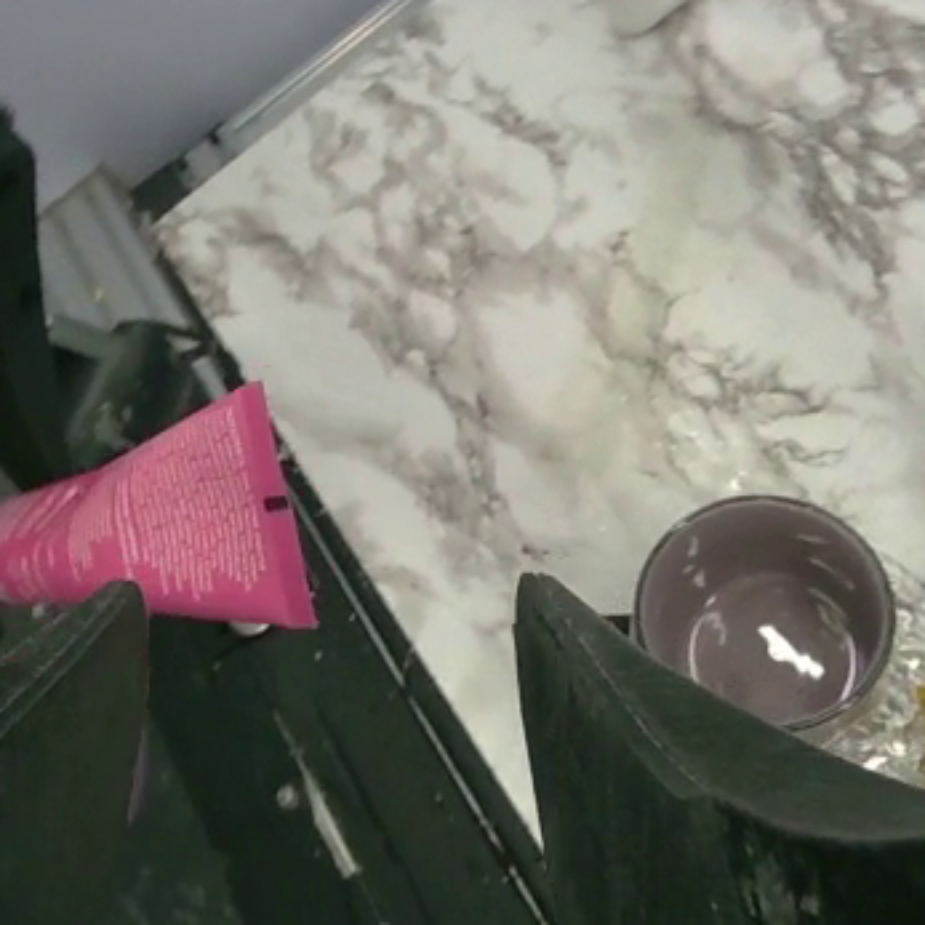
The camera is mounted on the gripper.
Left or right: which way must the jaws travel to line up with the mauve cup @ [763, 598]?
right
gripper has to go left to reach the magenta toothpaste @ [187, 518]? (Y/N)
Y
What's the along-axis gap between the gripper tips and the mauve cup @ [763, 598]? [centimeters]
16.4 centimeters
